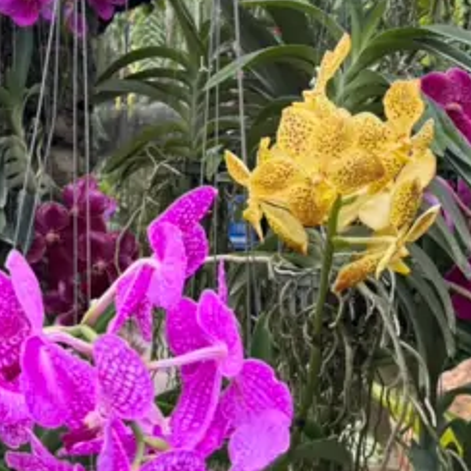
Which is farther out, the violet orchid cluster at (118,408) or the yellow orchid flower at (344,170)?
yellow orchid flower

Along the viewing direction, how far away is the surface at (354,83), in m? Leave out the unit.
1.3

How far is the surface at (468,209) from me, looking through this camera, in m? Leave out the unit.
1.4

If you stretched a string from the yellow orchid flower at (344,170) straight to the violet orchid cluster at (118,408), how long would it be, in m? Leave out the unit.
0.3

